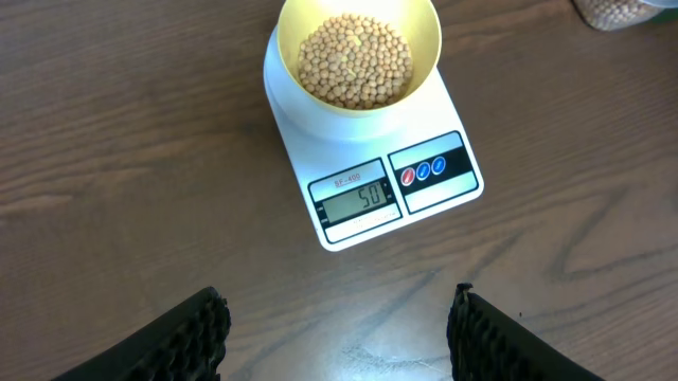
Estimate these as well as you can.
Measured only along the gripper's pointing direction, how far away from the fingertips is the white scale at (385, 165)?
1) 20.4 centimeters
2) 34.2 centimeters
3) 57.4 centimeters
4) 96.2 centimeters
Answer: 1
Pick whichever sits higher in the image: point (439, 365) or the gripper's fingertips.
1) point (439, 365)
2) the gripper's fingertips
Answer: 2
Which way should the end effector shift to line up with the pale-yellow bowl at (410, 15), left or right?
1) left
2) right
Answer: 2
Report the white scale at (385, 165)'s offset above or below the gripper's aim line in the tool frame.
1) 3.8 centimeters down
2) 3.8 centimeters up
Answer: 1
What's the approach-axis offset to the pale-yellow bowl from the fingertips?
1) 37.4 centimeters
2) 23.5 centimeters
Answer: 2
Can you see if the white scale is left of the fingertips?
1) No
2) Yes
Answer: 1
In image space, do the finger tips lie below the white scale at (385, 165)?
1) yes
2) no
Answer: 1
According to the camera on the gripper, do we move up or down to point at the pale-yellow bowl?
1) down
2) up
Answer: 2
